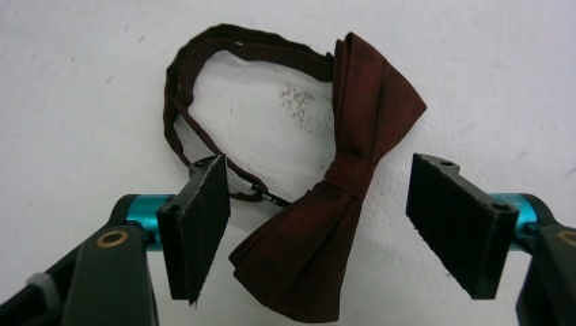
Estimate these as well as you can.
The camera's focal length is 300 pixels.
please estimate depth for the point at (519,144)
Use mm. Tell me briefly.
About 146 millimeters from the camera.

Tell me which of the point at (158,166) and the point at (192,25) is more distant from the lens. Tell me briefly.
That would be the point at (192,25).

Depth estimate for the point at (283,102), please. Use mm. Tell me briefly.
Roughly 162 millimeters.

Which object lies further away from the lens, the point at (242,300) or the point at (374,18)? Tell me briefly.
I'd go with the point at (374,18).

